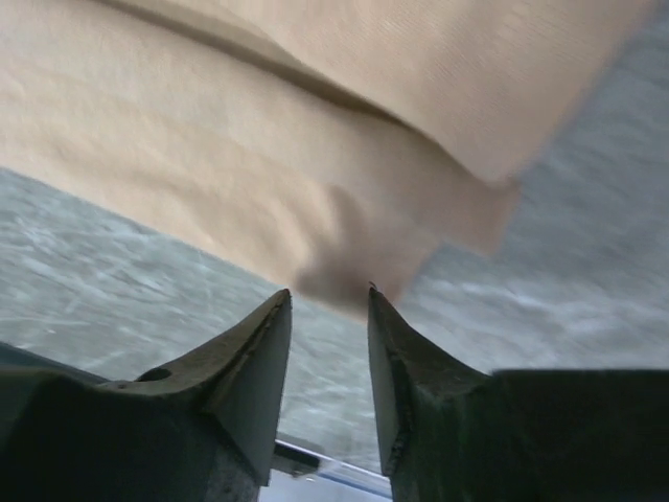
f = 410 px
[INFO] the spot at [235, 142] depth from viewpoint: 13.5 cm.
[INFO] farther one between the spot at [572, 128] and the spot at [337, 296]: The spot at [337, 296].
[INFO] camera range to the spot at [203, 373]: 7.6 cm.
